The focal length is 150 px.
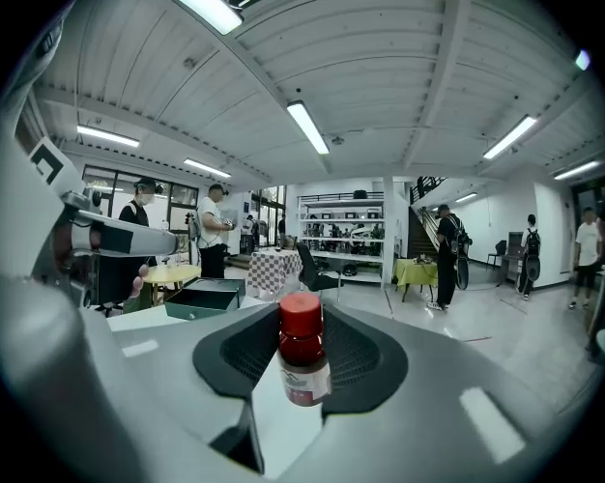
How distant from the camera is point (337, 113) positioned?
1.700 metres

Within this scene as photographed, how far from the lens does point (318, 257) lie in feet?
12.182

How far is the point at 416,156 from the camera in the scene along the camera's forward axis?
2437 millimetres

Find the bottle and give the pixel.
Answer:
(302,359)

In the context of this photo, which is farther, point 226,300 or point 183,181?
point 183,181

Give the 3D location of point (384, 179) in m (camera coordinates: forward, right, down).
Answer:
(3.099, 1.984, -1.503)

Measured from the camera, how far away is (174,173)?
3161 millimetres

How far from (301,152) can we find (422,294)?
151.59 inches

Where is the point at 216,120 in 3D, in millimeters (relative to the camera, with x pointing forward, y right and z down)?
(1721, -1403, -1952)

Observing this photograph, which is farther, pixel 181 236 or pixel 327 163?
pixel 181 236

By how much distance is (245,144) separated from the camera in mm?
2516

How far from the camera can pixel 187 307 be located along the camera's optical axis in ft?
1.227

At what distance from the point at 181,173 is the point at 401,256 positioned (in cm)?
779.0

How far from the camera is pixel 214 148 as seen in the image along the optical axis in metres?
2.504

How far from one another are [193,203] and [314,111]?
460.1cm

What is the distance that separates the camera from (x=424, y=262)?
6.700 ft

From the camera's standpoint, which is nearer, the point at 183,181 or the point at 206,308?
the point at 206,308

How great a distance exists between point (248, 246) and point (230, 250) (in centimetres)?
81.1

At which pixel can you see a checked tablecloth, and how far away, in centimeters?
(276, 267), 209.4 centimeters
